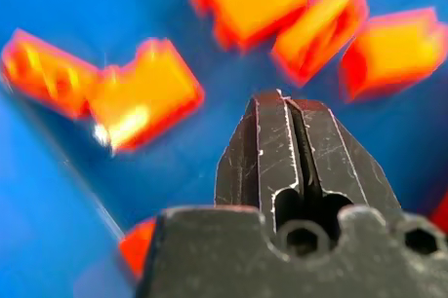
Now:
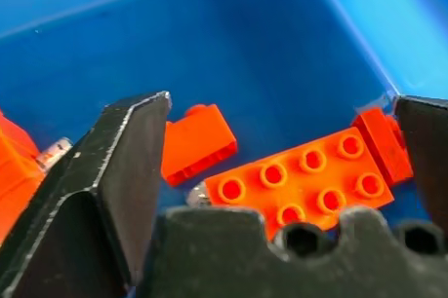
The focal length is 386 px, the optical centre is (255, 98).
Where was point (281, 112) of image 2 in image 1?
out of view
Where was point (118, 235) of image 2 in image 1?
on the gripper
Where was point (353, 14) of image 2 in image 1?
out of view
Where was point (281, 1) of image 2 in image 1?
out of view
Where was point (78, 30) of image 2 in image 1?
out of view
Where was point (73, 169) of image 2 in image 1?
on the gripper
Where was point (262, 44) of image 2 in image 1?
out of view
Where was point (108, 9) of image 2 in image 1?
out of view
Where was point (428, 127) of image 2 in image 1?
on the gripper
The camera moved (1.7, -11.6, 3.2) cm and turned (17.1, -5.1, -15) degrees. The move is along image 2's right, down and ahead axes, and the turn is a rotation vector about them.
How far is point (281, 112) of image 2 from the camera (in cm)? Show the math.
In image 1: out of view, so can't triangulate
Depth by eye: about 16.1 cm
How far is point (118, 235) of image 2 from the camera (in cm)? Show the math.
In image 1: it moves with the camera, so can't triangulate
Depth by eye: about 6.2 cm
